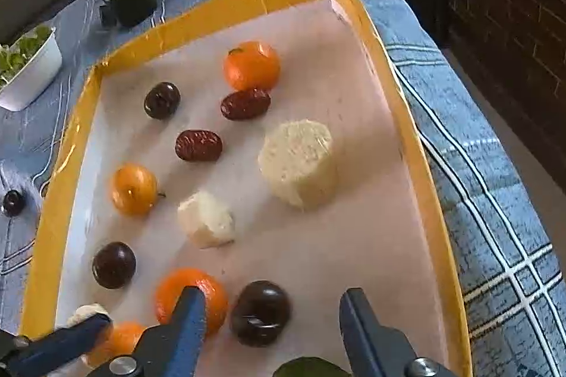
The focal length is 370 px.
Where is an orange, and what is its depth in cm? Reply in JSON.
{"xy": [251, 65], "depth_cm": 22.4}
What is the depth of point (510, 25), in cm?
71.6
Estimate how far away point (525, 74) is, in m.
0.754
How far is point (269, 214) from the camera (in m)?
0.196
